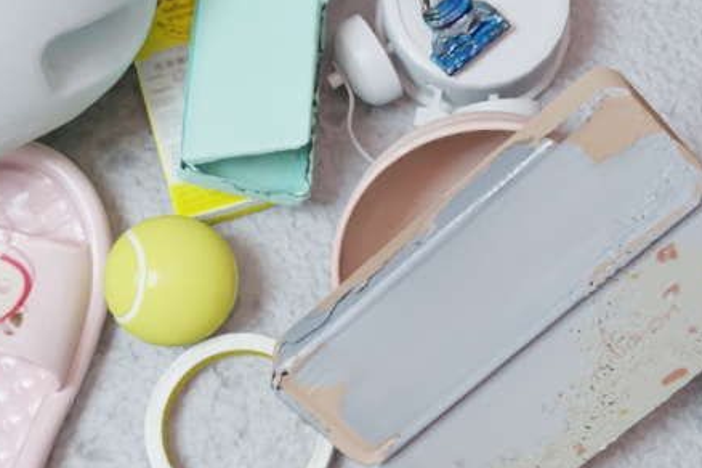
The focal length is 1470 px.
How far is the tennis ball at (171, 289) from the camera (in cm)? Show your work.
Edge pixels: (103, 279), (238, 279)
Physical size ~ 6.7 cm
Size in the image = 238 - 103 = 135 px
Depth = focal length * physical size / size in the image = 1470 * 6.7 / 135 = 73.0 cm
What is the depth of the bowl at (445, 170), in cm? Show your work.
Edge pixels: (335, 287), (552, 104)
Physical size ~ 13.9 cm
Size in the image = sqrt((552 - 335)**2 + (287 - 104)**2) = 284 px
Depth = focal length * physical size / size in the image = 1470 * 13.9 / 284 = 71.9 cm
